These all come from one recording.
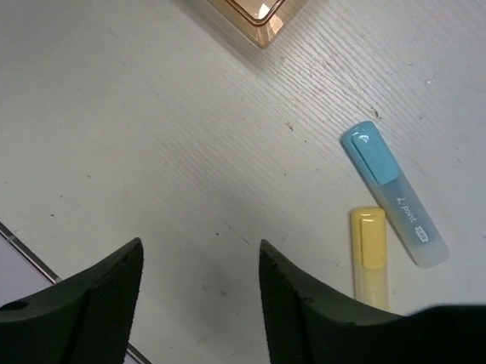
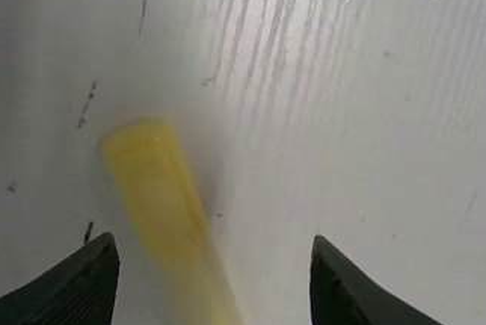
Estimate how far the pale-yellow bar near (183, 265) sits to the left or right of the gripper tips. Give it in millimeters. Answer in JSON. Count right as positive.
{"right_mm": -13}
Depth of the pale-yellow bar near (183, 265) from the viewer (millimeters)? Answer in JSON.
{"estimate_mm": 210}
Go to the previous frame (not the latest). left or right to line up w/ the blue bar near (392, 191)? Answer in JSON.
{"estimate": "right"}
